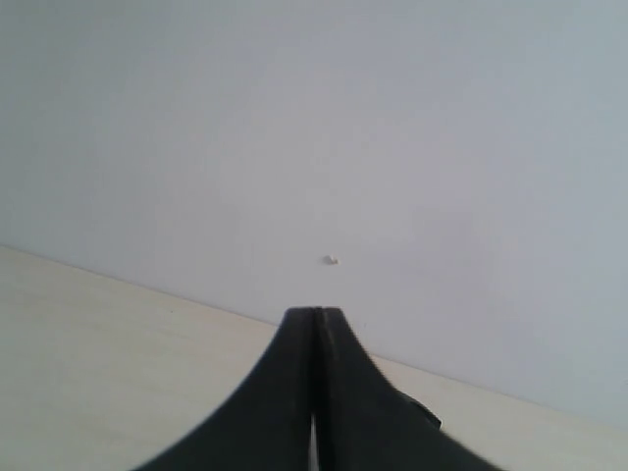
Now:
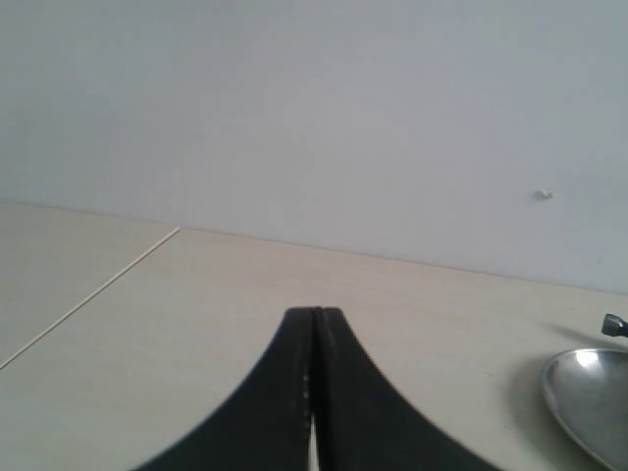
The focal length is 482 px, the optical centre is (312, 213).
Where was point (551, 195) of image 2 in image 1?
[337, 261]
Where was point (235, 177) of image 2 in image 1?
[24, 182]
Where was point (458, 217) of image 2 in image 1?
[256, 268]
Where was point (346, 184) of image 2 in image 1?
[153, 216]
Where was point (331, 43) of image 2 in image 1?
[164, 75]
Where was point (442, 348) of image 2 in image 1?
[212, 397]
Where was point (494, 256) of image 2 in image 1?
[281, 309]
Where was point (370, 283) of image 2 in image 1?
[156, 321]
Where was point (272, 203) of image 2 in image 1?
[64, 220]
